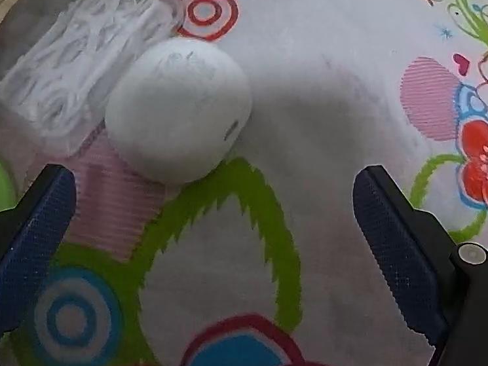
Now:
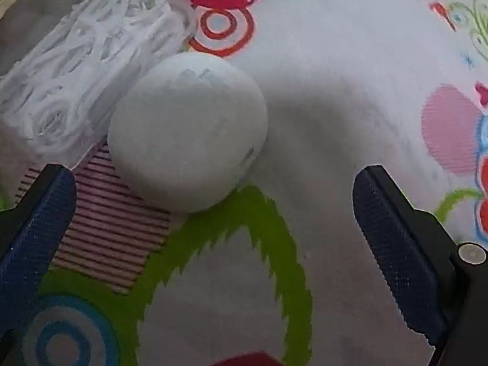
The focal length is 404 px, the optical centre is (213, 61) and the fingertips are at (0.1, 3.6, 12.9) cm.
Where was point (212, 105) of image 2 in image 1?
[198, 85]
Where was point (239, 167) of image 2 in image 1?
[226, 140]
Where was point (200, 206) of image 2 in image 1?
[192, 178]
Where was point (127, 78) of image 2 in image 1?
[121, 65]
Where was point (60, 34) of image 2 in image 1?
[59, 30]
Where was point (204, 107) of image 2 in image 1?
[191, 87]
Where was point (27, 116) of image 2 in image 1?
[32, 105]
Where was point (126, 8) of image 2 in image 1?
[118, 3]
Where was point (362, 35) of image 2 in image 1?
[341, 14]
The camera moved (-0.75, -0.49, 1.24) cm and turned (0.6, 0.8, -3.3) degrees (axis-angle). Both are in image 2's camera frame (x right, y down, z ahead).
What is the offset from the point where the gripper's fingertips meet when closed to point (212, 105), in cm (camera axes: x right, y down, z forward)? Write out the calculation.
In image 1: (198, 85)
Lens distortion: small
Without the rotation = (198, 85) rotated by (-0.6, -0.8, 3.3) degrees = (191, 88)
Parallax in x = 191 - 212 = -21 px
Pixels from centre = 191 - 213 = -22 px
Depth = (focal length · move right - pixels from centre · move ahead) / parallax = (404 · (-0.75) - (-22) · 1.24) / (-21) = (-303 - (-27.28)) / (-21) = -275.72 / (-21) = 13.1 cm
Right of the camera = (x - centre x) · depth / focal length = (212 - 213) · 13.1 / 404 = 0.0 cm
Down from the camera = (y - centre y) · depth / focal length = (105 - 61) · 13.1 / 404 = 1.4 cm
From the fingertips = (right, down, depth) - fingertips = (0.0, 1.4, 13.1) - (0.1, 3.6, 12.9) = (-0.1, -2.2, 0.2) cm
Between the fingers? no
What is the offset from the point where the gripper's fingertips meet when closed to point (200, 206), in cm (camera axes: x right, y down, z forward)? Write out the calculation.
In image 1: (192, 178)
Lens distortion: too large to triangulate
Estimated depth ≈ 12.0 cm
Right of the camera ≈ -0.4 cm
Down from the camera ≈ 4.5 cm
From the fingertips = (right, down, depth) - fingertips = (-0.4, 4.5, 12.0) - (0.1, 3.6, 12.9) = (-0.5, 0.9, -0.9) cm
Between the fingers? yes
